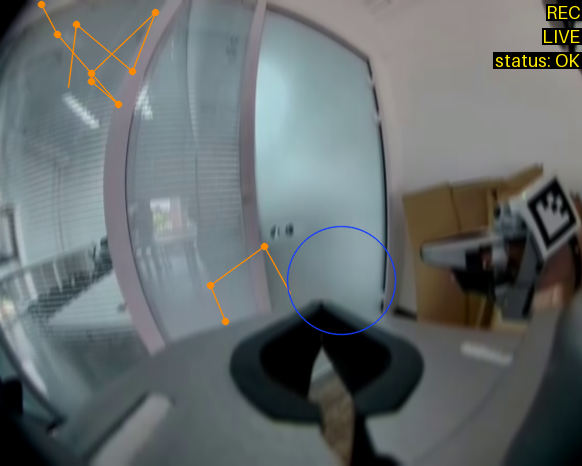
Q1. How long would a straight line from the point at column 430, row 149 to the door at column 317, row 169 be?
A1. 82.7cm

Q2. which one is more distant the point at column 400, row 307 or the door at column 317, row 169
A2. The point at column 400, row 307

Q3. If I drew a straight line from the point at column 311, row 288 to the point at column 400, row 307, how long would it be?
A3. 99.9cm

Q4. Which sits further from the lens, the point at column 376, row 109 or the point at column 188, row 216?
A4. The point at column 376, row 109

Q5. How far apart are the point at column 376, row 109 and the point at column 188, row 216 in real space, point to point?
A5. 125.8cm

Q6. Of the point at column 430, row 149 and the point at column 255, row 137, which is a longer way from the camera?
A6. The point at column 430, row 149

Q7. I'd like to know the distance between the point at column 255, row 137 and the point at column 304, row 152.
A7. 21.4cm

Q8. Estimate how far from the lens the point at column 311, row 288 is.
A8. 72.3cm

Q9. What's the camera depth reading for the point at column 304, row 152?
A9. 63.1cm

